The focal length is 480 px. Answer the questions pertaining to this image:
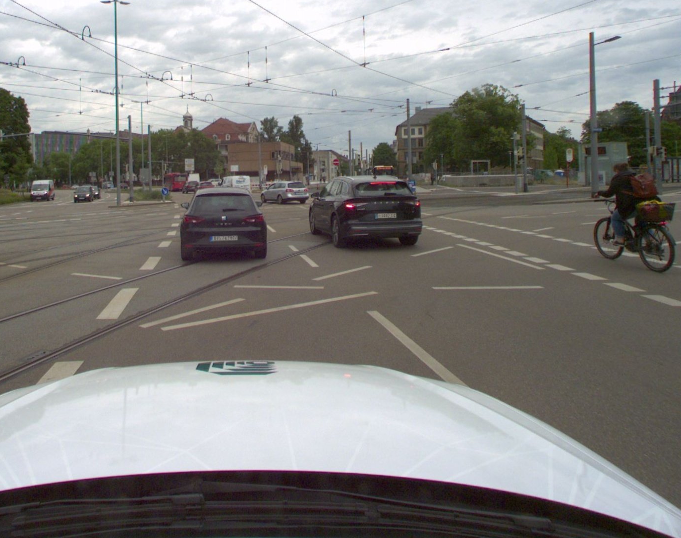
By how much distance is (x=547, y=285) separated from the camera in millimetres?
7564

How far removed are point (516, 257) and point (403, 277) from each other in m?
2.99

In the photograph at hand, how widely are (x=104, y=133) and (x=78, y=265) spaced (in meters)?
32.6

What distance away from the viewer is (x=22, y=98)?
63.2 meters

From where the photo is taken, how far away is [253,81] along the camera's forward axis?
18.4 metres

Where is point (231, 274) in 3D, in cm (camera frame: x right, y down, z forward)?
(-191, 12, 826)

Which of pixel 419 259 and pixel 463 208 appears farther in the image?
pixel 463 208

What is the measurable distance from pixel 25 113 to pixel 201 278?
7621cm

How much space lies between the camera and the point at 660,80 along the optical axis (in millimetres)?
32914

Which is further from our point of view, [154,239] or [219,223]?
[154,239]

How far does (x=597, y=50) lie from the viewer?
28.6 m

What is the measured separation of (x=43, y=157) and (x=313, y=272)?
7885 cm

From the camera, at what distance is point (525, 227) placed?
1502cm

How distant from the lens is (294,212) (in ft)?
72.9

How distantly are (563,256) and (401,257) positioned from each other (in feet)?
9.28

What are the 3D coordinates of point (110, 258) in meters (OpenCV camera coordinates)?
(-4.68, -0.13, 9.17)

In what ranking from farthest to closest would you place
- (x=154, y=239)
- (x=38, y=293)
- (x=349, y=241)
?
(x=154, y=239) → (x=349, y=241) → (x=38, y=293)

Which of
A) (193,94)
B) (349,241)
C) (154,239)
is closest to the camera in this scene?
(349,241)

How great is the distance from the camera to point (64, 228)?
1528 cm

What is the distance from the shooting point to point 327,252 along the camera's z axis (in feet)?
33.5

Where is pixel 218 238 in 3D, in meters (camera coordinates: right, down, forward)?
(-2.24, -0.51, 8.57)

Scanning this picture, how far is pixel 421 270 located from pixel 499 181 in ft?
192

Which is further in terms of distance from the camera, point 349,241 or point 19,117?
point 19,117
